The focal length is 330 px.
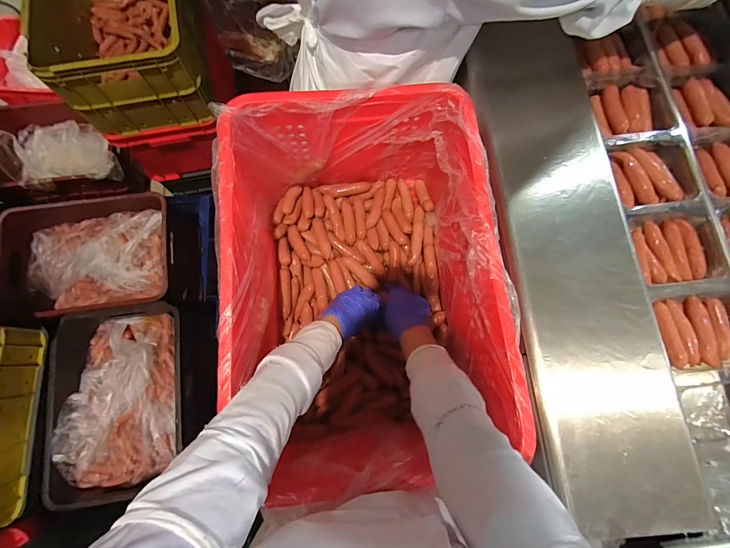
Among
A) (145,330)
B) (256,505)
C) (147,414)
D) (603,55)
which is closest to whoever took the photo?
(256,505)

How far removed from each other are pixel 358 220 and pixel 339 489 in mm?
458

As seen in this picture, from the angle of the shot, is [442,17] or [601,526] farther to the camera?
[442,17]

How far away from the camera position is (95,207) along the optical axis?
118.3 cm

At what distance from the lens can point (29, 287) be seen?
111.2 cm

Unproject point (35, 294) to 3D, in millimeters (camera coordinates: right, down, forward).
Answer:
(-1131, 72, 1125)

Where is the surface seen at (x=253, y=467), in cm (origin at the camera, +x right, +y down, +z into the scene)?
(-9.5, 16.5, 27.9)

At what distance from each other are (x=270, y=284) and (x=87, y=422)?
903 mm

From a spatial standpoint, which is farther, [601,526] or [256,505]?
[601,526]

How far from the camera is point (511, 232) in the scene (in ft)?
1.524

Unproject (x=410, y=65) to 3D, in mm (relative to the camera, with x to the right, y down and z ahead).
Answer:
(72, -328, 516)

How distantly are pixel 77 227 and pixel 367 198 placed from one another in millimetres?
1141

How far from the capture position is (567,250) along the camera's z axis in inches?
17.75

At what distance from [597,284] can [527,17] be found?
0.354 metres

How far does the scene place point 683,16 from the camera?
2.012 ft

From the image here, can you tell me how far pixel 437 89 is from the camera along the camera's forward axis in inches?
18.60

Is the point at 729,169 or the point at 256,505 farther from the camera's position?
the point at 729,169

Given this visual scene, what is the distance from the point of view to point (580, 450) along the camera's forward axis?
0.395 m

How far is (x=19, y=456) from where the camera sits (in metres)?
0.870

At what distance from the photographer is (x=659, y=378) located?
0.407 meters

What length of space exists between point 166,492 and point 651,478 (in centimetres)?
50.8

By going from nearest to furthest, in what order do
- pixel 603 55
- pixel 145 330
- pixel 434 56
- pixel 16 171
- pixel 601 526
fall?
pixel 601 526
pixel 434 56
pixel 603 55
pixel 145 330
pixel 16 171

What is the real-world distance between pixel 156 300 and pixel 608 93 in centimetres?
121.4
